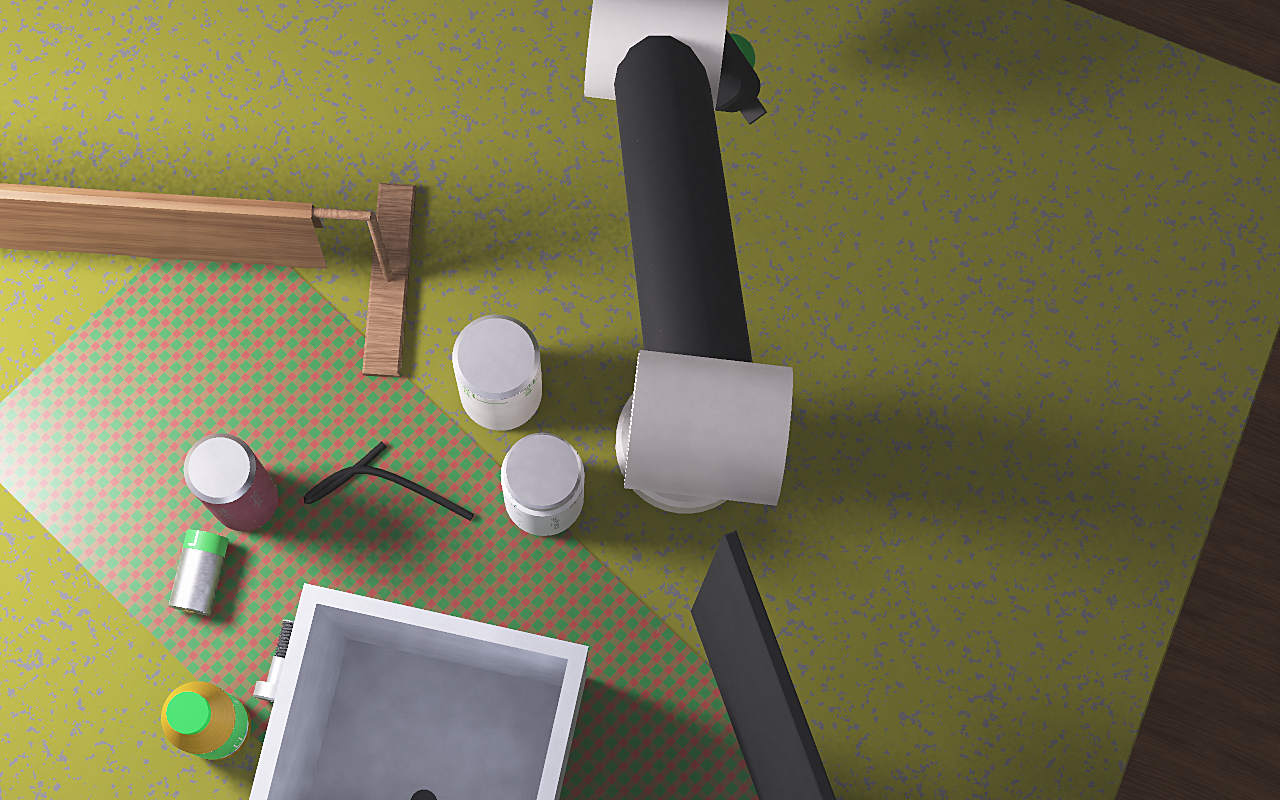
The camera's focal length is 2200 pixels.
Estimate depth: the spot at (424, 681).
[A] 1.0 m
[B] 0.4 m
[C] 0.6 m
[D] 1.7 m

D

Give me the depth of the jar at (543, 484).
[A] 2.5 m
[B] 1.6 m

B

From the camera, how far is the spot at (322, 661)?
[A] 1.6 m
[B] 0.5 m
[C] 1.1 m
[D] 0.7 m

A

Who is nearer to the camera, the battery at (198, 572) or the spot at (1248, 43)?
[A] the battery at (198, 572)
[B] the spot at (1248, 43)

A

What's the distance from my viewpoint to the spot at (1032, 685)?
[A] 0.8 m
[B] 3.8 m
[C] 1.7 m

C

